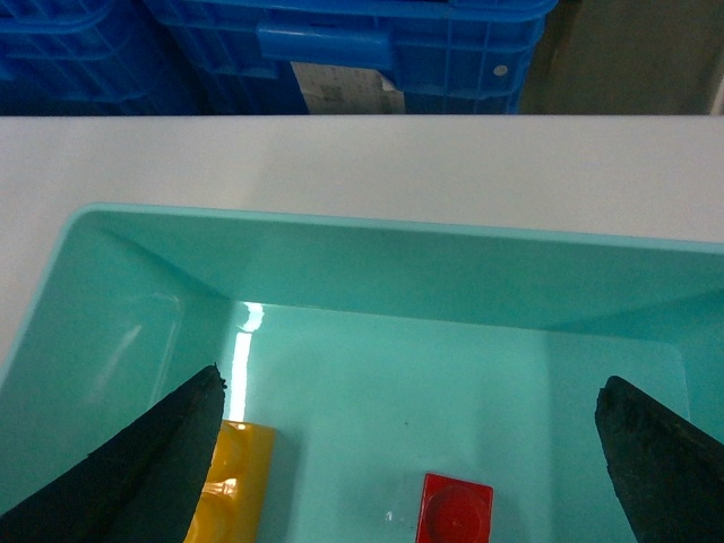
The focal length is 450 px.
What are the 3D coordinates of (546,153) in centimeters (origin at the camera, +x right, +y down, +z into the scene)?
(12.3, -9.0, 31.0)

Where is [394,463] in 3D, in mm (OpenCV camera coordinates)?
(14, 94, 237)

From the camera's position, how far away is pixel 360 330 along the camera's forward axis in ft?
0.877

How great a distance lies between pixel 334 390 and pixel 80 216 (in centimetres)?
15.1

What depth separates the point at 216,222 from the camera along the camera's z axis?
7.64 inches

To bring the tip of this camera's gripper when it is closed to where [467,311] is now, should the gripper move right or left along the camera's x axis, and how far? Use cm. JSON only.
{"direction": "right", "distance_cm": 4.5}

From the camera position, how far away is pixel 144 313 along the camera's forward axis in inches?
9.37

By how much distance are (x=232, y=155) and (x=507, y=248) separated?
23.6 cm

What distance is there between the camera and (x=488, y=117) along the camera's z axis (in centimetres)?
32.8

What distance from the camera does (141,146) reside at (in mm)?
350

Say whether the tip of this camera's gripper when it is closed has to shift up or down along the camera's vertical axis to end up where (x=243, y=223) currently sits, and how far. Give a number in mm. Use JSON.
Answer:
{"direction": "up", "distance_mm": 48}

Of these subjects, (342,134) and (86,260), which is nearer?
(86,260)

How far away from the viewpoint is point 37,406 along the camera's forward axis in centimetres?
18.5

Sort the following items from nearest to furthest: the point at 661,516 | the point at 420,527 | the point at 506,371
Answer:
the point at 661,516, the point at 420,527, the point at 506,371

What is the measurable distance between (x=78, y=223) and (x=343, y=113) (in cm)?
28.2

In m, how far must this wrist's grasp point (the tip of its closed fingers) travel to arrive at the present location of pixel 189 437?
0.046

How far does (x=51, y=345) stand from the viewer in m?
0.189

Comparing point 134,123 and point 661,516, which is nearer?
point 661,516

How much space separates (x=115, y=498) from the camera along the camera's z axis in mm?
64

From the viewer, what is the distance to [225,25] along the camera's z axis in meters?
0.350

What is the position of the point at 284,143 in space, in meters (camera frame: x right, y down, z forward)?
(-0.062, -0.104, 0.336)

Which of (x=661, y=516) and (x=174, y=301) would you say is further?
(x=174, y=301)

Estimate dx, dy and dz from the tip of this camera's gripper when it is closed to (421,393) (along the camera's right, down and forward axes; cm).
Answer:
(2.0, 3.8, 14.8)

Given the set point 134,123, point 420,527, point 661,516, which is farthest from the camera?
point 134,123

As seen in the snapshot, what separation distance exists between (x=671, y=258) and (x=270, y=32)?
1.009ft

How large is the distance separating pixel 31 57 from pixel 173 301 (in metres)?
0.270

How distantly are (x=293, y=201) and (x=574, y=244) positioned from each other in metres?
0.198
